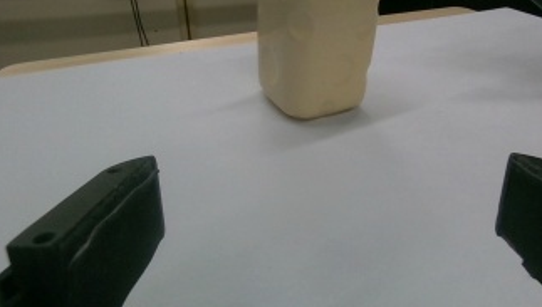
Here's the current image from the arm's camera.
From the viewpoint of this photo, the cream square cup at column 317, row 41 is 26.5 centimetres away.
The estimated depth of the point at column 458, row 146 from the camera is 28.3 centimetres.
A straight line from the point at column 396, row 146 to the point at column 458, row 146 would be 5.1 centimetres long.
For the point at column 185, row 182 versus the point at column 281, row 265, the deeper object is the point at column 185, row 182.
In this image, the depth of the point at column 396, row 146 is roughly 28.3 centimetres.
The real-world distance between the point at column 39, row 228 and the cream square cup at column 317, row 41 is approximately 23.5 centimetres.
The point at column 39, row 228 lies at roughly 6.4 centimetres from the camera.
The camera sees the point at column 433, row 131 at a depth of 30.2 centimetres.
